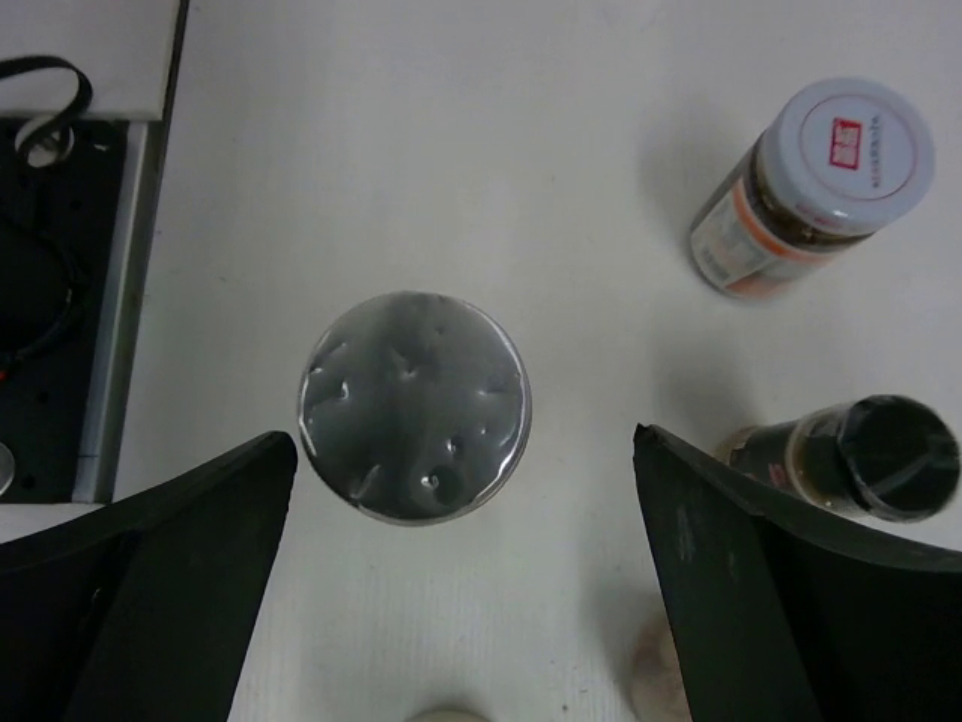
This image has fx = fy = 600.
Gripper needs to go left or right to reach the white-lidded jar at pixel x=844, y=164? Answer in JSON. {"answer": "right"}
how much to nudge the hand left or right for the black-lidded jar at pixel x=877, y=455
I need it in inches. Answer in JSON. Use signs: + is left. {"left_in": -5.1}
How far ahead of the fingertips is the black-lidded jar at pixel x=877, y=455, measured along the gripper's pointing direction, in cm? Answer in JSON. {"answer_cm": 1.6}
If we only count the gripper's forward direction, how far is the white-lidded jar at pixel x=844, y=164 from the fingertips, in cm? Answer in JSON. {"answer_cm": 11.5}
